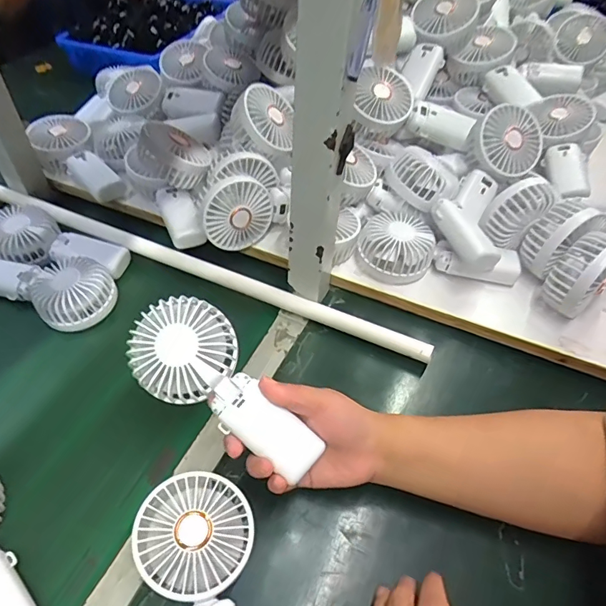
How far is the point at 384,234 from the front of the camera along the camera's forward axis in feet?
1.752

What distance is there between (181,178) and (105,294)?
16.7 centimetres

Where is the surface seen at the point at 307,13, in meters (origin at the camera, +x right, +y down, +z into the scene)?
(0.003, -0.192, 0.320)

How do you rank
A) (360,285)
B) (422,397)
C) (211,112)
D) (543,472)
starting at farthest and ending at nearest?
(211,112) > (360,285) > (422,397) > (543,472)

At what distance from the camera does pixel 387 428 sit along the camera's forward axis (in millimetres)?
362

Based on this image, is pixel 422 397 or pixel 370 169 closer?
pixel 422 397

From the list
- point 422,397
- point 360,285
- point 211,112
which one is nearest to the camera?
point 422,397

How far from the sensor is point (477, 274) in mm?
542

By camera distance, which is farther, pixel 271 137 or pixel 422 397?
pixel 271 137

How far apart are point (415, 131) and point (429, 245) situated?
6.93 inches

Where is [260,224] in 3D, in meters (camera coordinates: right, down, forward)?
(-0.053, -0.096, 0.566)

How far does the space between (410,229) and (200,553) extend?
398 mm

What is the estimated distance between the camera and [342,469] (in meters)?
0.365

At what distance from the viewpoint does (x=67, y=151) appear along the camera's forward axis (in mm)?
633

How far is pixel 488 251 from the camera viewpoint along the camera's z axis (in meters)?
0.500

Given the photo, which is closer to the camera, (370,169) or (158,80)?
(370,169)

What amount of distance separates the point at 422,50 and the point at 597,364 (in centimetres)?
46.3

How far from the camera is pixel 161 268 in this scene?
1.863ft

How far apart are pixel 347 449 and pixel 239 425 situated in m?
0.089

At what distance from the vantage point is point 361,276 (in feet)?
1.782

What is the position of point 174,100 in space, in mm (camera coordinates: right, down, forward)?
(-192, -299, 691)

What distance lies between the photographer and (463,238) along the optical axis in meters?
0.500

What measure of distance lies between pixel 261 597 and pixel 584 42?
100.7 cm
